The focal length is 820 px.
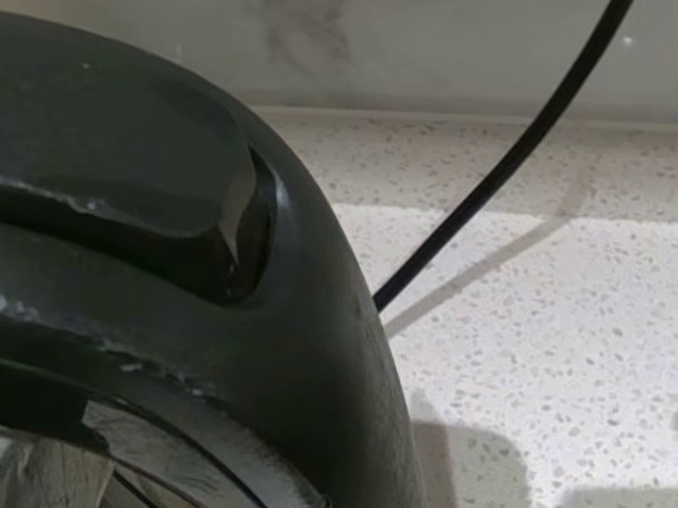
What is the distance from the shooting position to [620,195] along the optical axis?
35.0 cm

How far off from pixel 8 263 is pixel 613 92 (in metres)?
0.29

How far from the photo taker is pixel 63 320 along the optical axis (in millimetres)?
66

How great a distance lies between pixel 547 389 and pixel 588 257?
7.0 centimetres

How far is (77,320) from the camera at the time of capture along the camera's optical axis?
66 millimetres

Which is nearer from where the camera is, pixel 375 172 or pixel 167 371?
pixel 167 371

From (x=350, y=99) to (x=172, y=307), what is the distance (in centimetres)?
27.5

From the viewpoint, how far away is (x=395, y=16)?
0.31m

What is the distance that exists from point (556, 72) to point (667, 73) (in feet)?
0.14

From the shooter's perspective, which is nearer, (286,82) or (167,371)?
(167,371)

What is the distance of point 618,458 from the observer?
29.3cm

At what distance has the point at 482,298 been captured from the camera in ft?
1.13

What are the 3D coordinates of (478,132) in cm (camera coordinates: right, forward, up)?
(5.8, 34.1, 5.1)

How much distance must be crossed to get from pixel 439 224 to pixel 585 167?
68 mm

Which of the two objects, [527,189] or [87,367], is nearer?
[87,367]

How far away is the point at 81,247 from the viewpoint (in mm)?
70

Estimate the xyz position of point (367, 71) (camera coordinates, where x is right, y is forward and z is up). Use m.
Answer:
(0.012, 0.325, 0.072)

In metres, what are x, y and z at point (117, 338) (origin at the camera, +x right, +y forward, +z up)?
(-0.018, 0.067, -0.007)

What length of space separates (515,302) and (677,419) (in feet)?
0.26

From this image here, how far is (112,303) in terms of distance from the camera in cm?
6.8

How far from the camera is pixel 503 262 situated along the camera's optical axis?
354 millimetres
